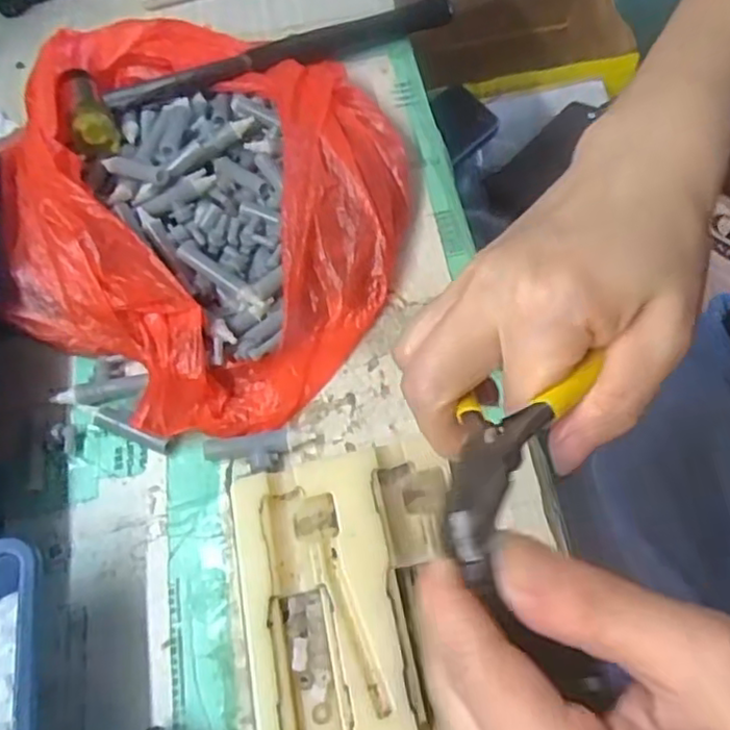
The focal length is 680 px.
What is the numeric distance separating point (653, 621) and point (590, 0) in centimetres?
91.3

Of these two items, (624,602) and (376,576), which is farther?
(376,576)

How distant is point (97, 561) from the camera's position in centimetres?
29.8

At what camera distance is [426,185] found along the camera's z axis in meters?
0.37

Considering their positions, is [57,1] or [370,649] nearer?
[370,649]

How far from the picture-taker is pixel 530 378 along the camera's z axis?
196 millimetres

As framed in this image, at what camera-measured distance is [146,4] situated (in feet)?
1.50

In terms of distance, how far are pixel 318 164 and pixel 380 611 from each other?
212mm

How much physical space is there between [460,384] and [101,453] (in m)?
0.19

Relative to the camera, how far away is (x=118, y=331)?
31.7 centimetres

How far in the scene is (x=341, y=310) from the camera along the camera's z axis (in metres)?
0.33

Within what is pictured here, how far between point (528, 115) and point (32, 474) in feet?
2.13

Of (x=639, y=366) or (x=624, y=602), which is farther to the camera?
(x=639, y=366)

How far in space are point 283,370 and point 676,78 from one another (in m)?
0.20

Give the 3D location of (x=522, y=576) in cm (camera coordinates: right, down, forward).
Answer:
(3.7, 5.0, 16.3)

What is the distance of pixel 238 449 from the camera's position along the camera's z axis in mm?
309

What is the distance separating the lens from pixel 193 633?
0.28m

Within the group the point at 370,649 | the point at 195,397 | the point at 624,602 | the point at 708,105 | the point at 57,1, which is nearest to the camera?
the point at 624,602

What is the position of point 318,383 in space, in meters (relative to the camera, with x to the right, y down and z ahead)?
(-0.022, 0.009, 0.324)

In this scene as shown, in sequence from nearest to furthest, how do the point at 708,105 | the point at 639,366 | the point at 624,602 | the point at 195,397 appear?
the point at 624,602 → the point at 639,366 → the point at 708,105 → the point at 195,397

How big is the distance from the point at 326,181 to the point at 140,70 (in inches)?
6.22

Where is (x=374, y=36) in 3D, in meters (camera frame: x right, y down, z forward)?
(0.006, -0.202, 0.411)

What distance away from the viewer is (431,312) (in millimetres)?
226
